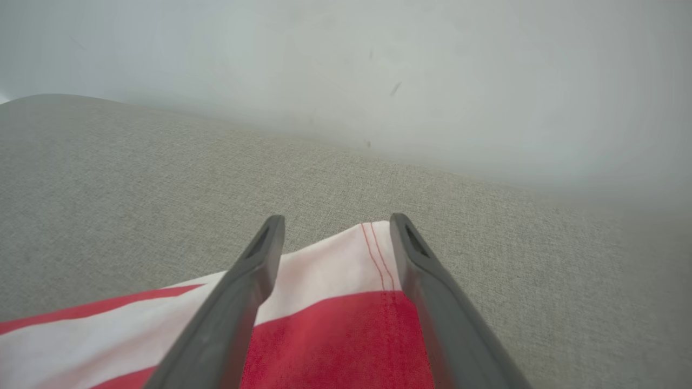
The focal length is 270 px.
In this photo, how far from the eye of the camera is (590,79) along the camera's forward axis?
24.6cm

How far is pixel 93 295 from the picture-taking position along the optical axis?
0.477ft

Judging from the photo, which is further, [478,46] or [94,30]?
[94,30]

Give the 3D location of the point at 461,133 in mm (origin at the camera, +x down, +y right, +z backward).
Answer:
(-102, 145, -331)

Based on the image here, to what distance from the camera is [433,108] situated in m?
0.320

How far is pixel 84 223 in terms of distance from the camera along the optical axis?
183mm

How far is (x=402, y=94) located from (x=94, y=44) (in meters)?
0.520

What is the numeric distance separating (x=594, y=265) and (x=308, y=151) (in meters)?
0.208

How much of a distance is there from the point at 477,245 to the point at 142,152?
0.289 metres

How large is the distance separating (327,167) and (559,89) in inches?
10.00

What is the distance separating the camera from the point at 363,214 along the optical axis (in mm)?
174

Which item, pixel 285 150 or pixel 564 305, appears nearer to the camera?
pixel 564 305

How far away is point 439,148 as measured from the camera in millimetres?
357

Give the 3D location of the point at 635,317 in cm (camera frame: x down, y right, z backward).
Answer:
(5.1, 14.2, -12.2)

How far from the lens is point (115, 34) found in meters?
0.390

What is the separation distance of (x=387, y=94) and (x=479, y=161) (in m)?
0.150

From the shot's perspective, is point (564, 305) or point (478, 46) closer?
point (564, 305)

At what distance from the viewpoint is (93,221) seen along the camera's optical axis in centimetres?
18.4

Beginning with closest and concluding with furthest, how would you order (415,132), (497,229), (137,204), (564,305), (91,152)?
1. (564,305)
2. (497,229)
3. (137,204)
4. (91,152)
5. (415,132)

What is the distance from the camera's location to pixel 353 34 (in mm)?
289

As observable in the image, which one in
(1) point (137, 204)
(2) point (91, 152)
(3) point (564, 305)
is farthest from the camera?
(2) point (91, 152)

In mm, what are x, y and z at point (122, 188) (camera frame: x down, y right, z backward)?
(-21, -179, -206)

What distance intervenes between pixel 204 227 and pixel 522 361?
0.191 m
